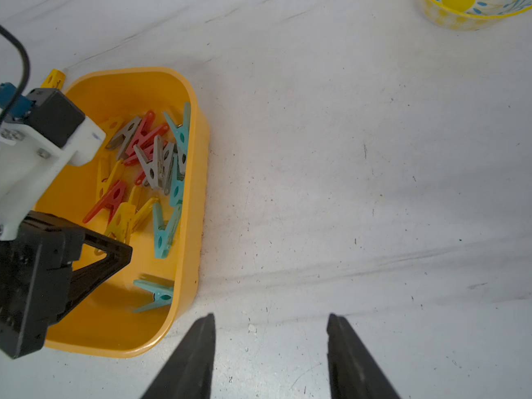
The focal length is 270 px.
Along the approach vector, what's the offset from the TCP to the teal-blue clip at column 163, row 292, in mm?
136 mm.
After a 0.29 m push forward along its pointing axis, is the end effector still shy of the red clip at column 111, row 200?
No.
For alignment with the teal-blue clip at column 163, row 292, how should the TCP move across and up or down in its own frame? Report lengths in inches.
Go 4.4 in left and 5.3 in down.
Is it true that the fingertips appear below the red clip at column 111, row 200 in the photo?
Yes.
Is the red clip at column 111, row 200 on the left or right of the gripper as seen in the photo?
Left.
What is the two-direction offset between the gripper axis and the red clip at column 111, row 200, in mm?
It's 185 mm left and 74 mm down.
